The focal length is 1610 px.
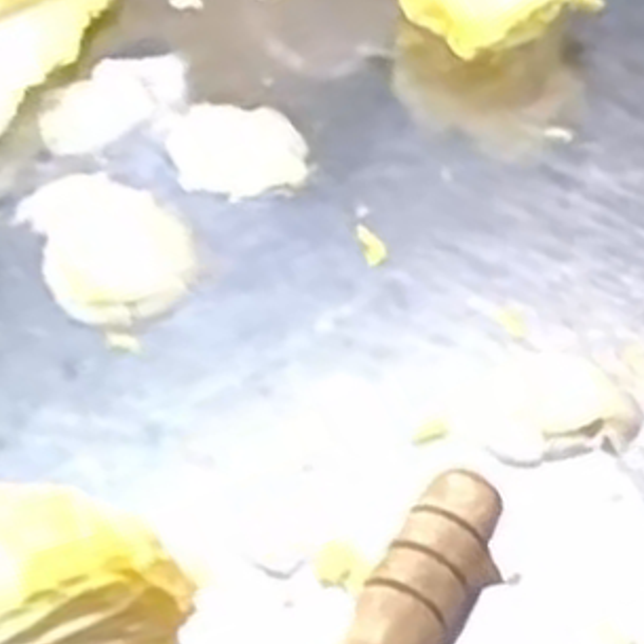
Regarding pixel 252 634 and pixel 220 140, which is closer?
pixel 252 634

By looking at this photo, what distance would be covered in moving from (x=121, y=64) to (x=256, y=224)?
0.287 feet

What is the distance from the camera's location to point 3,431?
19.31 inches

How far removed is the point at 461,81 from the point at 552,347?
13.6cm

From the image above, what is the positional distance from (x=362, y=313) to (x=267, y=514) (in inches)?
3.42

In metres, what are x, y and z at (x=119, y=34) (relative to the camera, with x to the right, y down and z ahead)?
(-0.075, -0.107, 0.613)

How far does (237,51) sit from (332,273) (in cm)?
11.7

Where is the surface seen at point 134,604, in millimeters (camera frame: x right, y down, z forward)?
(-47, 71, 403)

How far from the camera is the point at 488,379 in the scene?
1.665 ft

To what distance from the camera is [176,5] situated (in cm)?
62.7

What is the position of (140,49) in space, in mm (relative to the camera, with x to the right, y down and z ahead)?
(-67, -101, 608)

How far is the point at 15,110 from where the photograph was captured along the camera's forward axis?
57.2 cm

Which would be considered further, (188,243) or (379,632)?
(188,243)

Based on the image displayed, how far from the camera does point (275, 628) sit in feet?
1.48

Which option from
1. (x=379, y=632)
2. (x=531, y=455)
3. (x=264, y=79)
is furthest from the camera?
(x=264, y=79)

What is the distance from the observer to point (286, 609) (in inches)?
17.94

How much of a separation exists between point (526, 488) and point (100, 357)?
14.1cm

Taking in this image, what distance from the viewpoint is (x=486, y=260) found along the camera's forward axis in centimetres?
54.6

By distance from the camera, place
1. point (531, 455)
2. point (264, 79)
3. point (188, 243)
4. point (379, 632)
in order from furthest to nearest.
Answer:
point (264, 79)
point (188, 243)
point (531, 455)
point (379, 632)

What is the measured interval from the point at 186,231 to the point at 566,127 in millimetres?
146

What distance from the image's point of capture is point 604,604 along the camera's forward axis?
455mm

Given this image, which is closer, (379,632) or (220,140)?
(379,632)

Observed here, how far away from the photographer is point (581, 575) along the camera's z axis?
463 millimetres
